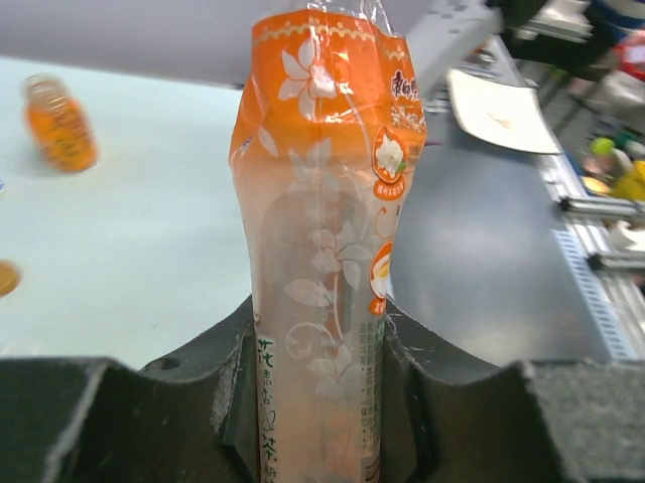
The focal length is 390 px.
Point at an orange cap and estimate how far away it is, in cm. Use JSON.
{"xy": [5, 276], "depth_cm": 41.9}
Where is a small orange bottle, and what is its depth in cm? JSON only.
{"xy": [62, 123], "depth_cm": 45.9}
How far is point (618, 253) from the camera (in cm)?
67.0
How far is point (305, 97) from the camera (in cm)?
8.0
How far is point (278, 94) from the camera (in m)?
0.08
